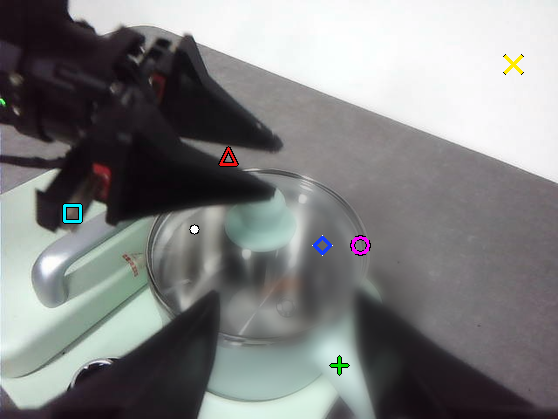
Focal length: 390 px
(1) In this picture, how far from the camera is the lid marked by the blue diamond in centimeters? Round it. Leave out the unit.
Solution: 32
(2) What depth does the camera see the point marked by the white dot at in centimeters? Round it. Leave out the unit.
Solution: 32
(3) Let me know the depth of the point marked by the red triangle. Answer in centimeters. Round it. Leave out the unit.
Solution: 60
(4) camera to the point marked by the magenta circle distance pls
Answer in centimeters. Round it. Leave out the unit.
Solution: 29
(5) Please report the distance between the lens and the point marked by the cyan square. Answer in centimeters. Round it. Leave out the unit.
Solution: 18
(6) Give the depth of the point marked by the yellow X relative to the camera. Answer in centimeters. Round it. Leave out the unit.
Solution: 55
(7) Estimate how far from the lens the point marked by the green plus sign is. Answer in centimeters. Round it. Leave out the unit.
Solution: 25
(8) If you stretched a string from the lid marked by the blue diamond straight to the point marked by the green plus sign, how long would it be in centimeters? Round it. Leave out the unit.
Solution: 10
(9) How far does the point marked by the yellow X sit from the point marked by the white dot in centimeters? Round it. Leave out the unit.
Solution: 50
